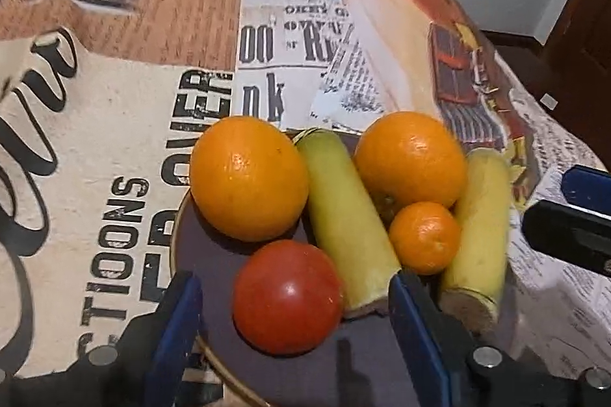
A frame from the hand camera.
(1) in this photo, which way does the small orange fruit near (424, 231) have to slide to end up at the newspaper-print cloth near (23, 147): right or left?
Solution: left
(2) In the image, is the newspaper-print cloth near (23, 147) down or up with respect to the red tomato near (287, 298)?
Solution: up
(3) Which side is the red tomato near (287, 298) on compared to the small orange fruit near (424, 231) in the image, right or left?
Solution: left
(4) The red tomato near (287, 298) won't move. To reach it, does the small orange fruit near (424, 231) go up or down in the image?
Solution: down
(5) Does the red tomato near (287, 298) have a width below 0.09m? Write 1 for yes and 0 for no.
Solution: 1
